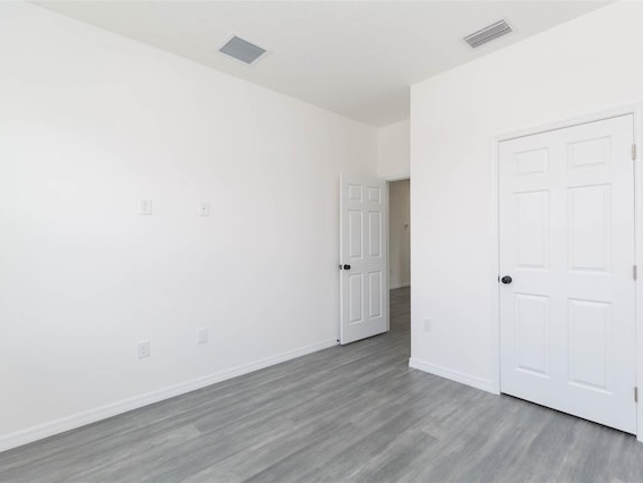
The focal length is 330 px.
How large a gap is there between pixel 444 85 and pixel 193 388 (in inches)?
142

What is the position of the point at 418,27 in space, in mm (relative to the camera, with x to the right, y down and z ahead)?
(720, -1585, 2457)

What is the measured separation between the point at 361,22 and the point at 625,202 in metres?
2.19

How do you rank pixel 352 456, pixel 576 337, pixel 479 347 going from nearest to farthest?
pixel 352 456 < pixel 576 337 < pixel 479 347

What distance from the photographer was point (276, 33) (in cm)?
256

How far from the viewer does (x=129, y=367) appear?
268 centimetres

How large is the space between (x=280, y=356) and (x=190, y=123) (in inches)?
97.1

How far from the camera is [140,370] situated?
8.96ft

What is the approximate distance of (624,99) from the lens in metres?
2.15

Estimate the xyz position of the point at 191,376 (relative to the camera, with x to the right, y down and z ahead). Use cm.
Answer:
(-115, 120, 300)

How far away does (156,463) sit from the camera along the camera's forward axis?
6.63 feet

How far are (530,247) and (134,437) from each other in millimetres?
3204

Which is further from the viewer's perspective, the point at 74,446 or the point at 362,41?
the point at 362,41

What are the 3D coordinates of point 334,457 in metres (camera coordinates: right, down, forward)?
(0.08, 1.30, 2.01)

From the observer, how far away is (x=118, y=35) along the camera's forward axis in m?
2.61

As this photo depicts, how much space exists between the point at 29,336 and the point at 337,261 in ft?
9.49

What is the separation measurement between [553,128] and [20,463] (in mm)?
4178

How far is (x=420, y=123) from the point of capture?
3.32m

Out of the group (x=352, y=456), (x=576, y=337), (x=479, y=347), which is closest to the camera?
(x=352, y=456)

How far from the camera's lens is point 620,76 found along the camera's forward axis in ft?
7.11

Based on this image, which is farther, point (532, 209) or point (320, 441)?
point (532, 209)

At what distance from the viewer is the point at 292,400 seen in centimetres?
275
